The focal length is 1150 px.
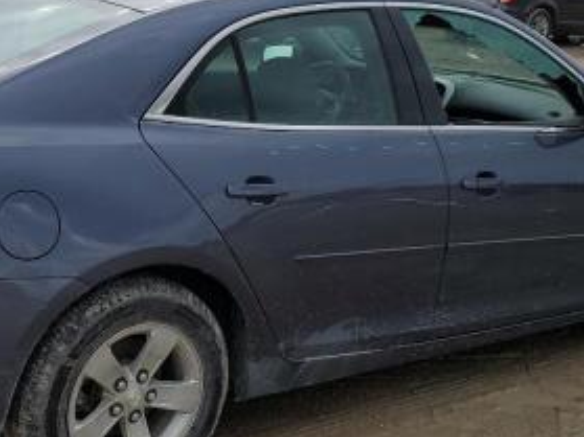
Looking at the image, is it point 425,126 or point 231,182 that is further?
point 425,126

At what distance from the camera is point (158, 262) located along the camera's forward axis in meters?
3.27

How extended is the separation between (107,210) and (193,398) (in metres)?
0.70

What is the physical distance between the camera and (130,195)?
10.6ft

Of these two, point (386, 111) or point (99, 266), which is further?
point (386, 111)

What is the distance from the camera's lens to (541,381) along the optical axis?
480cm

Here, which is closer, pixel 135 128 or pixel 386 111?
pixel 135 128

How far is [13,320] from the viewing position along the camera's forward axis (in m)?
3.01

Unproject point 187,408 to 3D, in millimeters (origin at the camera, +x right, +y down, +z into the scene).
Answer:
(-320, 583, 3504)

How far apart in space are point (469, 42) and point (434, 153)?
609mm

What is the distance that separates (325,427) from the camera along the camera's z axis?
4.18 meters

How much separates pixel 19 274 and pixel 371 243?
51.8 inches

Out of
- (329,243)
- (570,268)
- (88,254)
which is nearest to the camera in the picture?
(88,254)

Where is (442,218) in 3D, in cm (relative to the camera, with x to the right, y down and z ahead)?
(52, 0, 409)

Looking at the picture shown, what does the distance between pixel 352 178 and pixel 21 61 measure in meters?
1.14

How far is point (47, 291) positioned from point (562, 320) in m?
2.48

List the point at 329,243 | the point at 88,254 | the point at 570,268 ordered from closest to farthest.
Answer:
the point at 88,254
the point at 329,243
the point at 570,268

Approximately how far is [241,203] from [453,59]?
145 centimetres

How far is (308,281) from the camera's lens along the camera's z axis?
3.72 meters

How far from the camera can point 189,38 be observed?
3.56 m

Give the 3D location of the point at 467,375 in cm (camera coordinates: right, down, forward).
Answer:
(71, 64, 478)

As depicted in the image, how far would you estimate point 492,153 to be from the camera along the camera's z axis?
170 inches

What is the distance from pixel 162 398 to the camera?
11.3 feet
